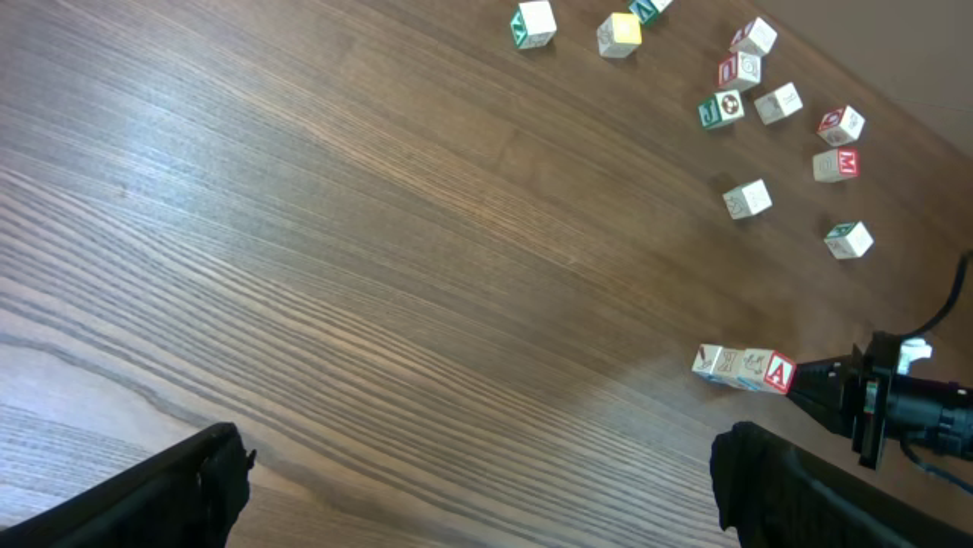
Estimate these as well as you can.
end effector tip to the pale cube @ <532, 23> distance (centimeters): 44.8
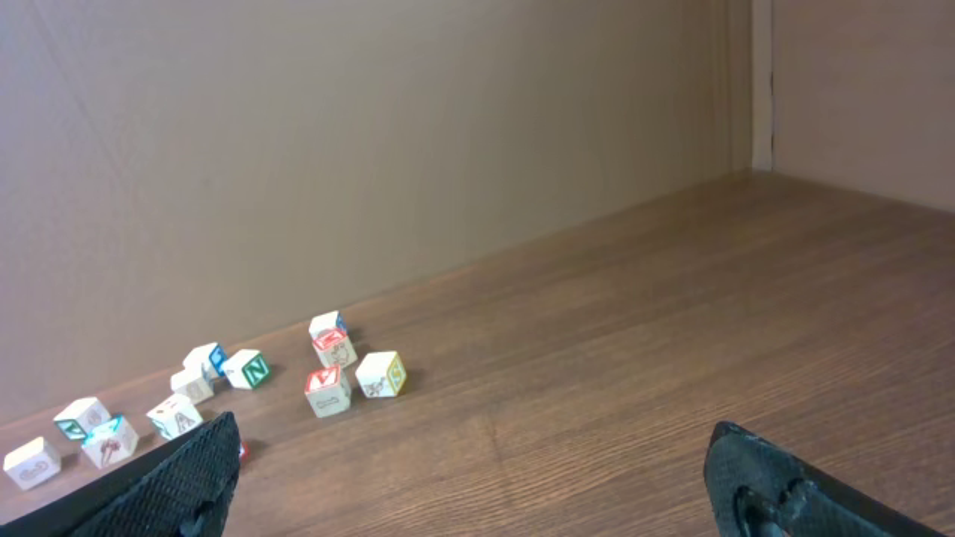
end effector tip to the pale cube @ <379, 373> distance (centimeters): 34.4
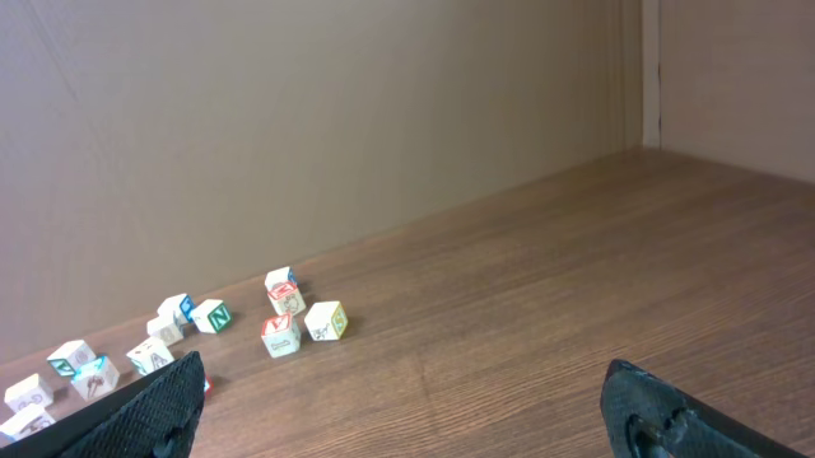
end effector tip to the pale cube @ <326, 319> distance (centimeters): 34.3
